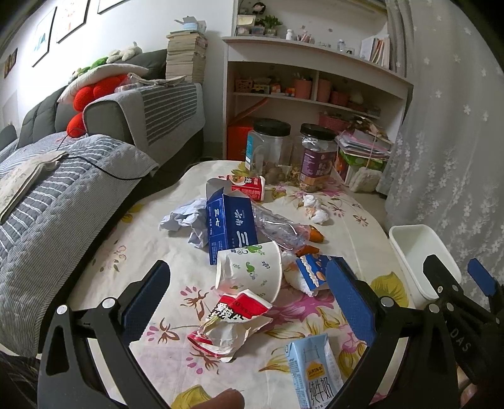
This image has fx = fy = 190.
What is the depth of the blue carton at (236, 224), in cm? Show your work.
Physical size ≈ 7.8 cm
Opposite edges: (207, 226), (254, 223)
Size in pixels = √((254 - 207)² + (226 - 223)²) = 47 px
Depth = focal length · physical size / size in pixels = 190 · 7.8 / 47 = 31.5 cm
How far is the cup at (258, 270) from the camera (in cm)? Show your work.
Physical size ≈ 8.4 cm
Opposite edges: (216, 269), (282, 272)
Size in pixels = √((282 - 216)² + (272 - 269)²) = 66 px
Depth = focal length · physical size / size in pixels = 190 · 8.4 / 66 = 24.2 cm
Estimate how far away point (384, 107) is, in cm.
88.6
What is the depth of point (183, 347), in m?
0.190
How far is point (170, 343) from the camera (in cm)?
19.2
